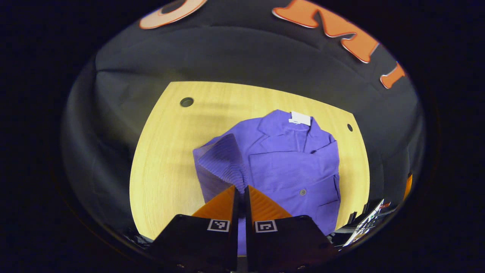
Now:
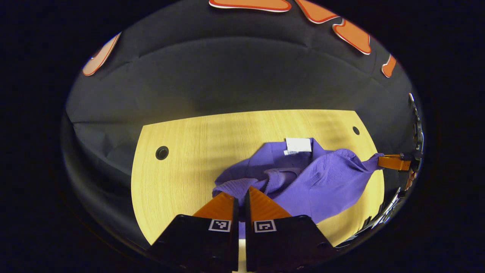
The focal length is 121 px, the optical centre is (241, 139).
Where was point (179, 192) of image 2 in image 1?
[196, 134]
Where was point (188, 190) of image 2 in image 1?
[206, 133]
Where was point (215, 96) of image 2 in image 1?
[249, 68]
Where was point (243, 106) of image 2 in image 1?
[264, 82]
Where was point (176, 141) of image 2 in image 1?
[202, 95]
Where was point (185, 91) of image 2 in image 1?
[231, 58]
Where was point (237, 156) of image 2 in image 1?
[252, 114]
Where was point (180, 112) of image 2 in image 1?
[214, 75]
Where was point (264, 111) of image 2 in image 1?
[277, 91]
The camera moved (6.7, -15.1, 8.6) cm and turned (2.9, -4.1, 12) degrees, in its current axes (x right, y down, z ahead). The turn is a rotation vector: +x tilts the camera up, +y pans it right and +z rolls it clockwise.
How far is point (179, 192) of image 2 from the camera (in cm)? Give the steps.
Same point in image 1: (196, 134)
Lens distortion: too large to triangulate
Depth by eye ≈ 29.5 cm
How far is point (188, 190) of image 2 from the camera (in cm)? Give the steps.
Same point in image 1: (206, 133)
Lens distortion: too large to triangulate
Depth by eye ≈ 30.1 cm
